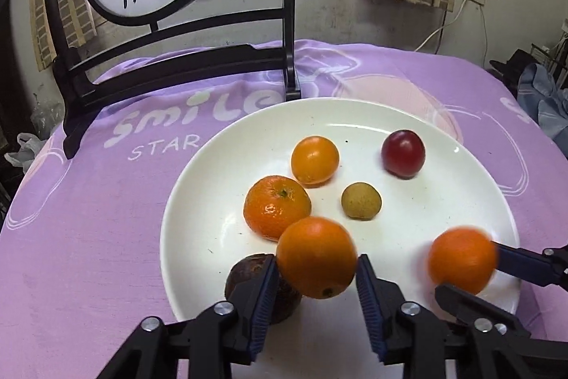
If you put the tan longan @ (361, 200) next to the red plum @ (403, 153) on a table, which would be longer?
Answer: the red plum
To get to the tan longan @ (361, 200), does the dark brown fruit @ (243, 272) need to travel up or down in the frame?
Answer: up
Which way does the red plum @ (403, 153) have to go in the picture to reach the dark wooden stand @ (171, 68)? Up or down?
Answer: up
